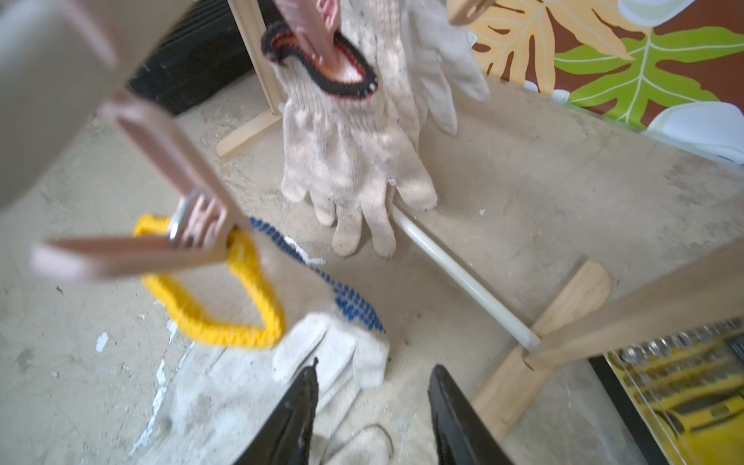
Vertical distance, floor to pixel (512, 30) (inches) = 1.9
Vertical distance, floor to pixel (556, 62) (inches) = 1.0
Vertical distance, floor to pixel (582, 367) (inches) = 0.0
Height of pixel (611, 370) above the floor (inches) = 0.9
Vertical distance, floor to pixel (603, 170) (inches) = 0.0
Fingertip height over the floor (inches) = 6.2
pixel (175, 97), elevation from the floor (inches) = 1.2
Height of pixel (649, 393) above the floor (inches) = 1.1
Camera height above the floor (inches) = 10.4
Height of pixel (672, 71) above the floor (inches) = 2.1
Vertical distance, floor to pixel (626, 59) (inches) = 2.0
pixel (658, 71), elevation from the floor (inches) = 1.9
